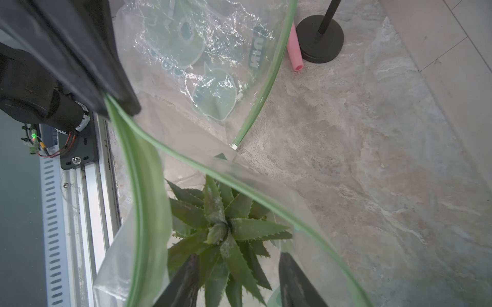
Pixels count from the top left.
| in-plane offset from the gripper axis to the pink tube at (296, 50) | 12.7 cm to the right; 12.6 cm up |
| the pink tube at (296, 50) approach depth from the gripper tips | 39.2 cm |
